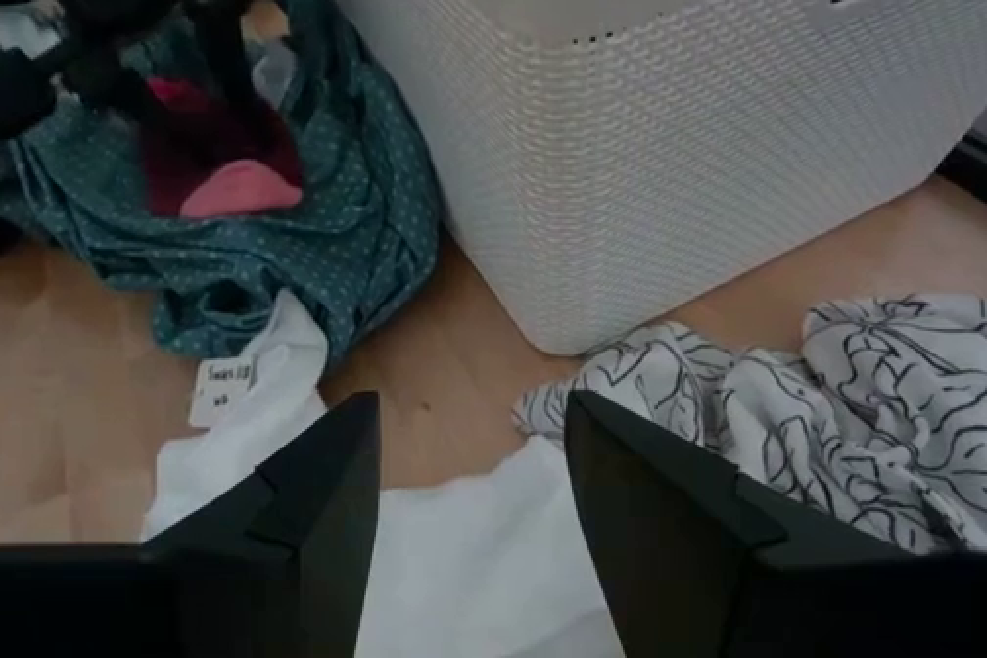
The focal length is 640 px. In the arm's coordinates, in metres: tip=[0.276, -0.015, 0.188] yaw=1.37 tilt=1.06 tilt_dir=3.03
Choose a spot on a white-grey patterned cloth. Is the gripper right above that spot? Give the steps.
White-grey patterned cloth: pixel (880, 425)
Where the gripper would land: (520, 638)
Error right in the picture ≈ 0.139 m
Error up in the picture ≈ 0.058 m
Picture right, in the arm's axes = (cos(yaw), sin(yaw)) = (cos(1.37), sin(1.37)) = (0.199, 0.980)
Picture up, in the arm's axes = (-sin(yaw), cos(yaw)) = (-0.980, 0.199)
Move = error right × picture right + error up × picture up = 0.139 × (0.199, 0.980) + 0.058 × (-0.980, 0.199) = (-0.029, 0.148) m
Goal = tip + move = (0.276, -0.015) + (-0.029, 0.148) = (0.247, 0.133) m
Length of the move = √((-0.029)² + 0.148²) = 0.151 m
Lined up (within 0.02 m)? 0.151 ≥ 0.02, so no
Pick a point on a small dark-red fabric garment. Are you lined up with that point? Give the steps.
Small dark-red fabric garment: pixel (175, 175)
Where the gripper would land: (520, 638)
Error right in the picture ≈ -0.151 m
Error up in the picture ≈ 0.206 m
Picture right, in the arm's axes = (cos(yaw), sin(yaw)) = (cos(1.37), sin(1.37)) = (0.199, 0.980)
Picture up, in the arm's axes = (-sin(yaw), cos(yaw)) = (-0.980, 0.199)
Move = error right × picture right + error up × picture up = -0.151 × (0.199, 0.980) + 0.206 × (-0.980, 0.199) = (-0.232, -0.107) m
Goal = tip + move = (0.276, -0.015) + (-0.232, -0.107) = (0.044, -0.122) m
Length of the move = √((-0.232)² + (-0.107)²) = 0.255 m
Lined up (within 0.02 m)? 0.255 ≥ 0.02, so no
